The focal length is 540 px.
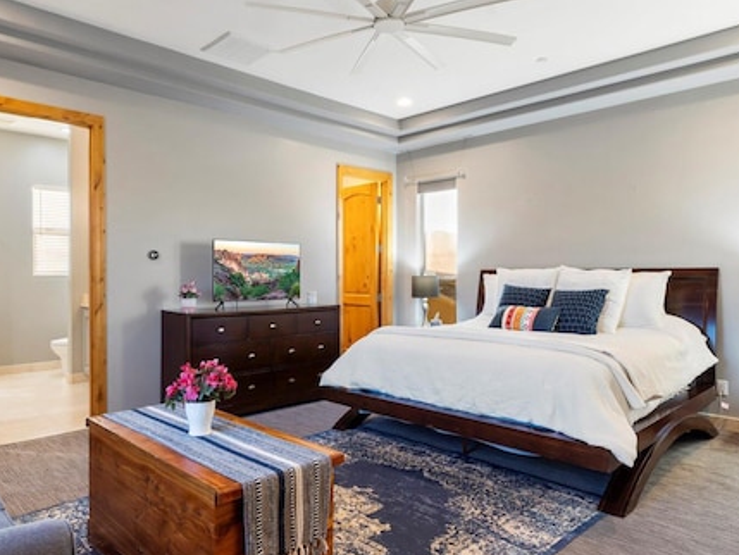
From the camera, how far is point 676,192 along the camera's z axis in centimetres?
465

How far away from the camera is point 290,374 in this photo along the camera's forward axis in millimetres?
4949

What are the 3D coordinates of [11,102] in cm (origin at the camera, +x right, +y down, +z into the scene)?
(-253, -124, 371)

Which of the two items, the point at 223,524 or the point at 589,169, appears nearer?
the point at 223,524

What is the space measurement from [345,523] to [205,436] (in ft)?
2.94

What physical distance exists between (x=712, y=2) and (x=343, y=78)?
8.87 ft

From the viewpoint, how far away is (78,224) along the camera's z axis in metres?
5.74

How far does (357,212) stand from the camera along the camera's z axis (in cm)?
682

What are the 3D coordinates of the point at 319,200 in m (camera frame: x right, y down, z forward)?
(-0.55, -0.84, 5.85)

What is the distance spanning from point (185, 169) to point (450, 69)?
2454 mm

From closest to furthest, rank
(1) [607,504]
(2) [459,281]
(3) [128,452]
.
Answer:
(3) [128,452] < (1) [607,504] < (2) [459,281]

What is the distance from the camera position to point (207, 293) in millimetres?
4878

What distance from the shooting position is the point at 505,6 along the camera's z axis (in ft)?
11.3

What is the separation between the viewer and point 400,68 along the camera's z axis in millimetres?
4495

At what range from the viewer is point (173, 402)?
2304 mm

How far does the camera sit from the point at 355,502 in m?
2.84

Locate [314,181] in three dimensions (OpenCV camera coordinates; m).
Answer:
(-0.61, -1.04, 5.80)

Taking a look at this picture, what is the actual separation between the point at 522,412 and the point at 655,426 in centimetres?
81

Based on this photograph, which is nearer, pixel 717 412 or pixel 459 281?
pixel 717 412

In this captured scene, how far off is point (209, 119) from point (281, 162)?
0.88 meters

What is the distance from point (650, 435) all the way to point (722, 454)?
1.11m

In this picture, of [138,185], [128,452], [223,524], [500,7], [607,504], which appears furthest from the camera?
[138,185]

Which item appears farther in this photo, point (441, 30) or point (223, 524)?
point (441, 30)
